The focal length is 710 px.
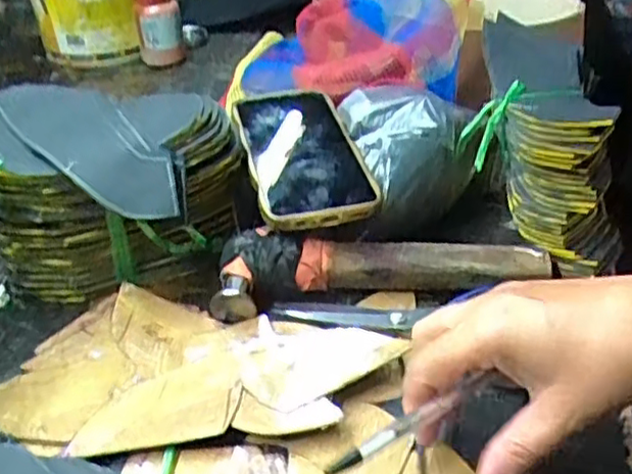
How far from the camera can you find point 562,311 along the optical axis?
31.6cm

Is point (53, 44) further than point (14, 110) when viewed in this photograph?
Yes

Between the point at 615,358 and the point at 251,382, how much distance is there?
201mm

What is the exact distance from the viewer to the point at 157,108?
1.628 ft

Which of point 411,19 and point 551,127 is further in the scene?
point 411,19

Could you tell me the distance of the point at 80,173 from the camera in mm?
450

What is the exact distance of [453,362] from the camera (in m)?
0.331

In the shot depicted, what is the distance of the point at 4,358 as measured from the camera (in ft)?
1.502

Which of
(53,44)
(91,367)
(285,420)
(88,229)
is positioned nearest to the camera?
(285,420)

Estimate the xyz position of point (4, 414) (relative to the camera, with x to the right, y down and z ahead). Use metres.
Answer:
(-0.181, 0.103, 0.414)

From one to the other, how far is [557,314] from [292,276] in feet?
0.641

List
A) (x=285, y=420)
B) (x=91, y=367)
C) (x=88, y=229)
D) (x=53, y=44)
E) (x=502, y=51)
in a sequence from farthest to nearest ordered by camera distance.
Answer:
(x=53, y=44), (x=502, y=51), (x=88, y=229), (x=91, y=367), (x=285, y=420)

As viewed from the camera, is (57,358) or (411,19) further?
(411,19)

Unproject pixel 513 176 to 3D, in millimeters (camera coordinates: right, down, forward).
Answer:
(146, -45, 520)

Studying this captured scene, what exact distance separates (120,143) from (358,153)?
170 mm

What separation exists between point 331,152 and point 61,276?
0.209m

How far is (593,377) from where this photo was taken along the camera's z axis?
1.003ft

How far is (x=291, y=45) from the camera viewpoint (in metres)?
0.796

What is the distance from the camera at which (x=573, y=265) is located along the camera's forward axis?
0.474m

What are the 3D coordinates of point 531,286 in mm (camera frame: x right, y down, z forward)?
(106, 24, 344)

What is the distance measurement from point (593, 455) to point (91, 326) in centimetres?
31.8

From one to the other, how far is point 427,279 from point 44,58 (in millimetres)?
614

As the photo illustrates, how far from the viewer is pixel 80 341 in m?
0.461
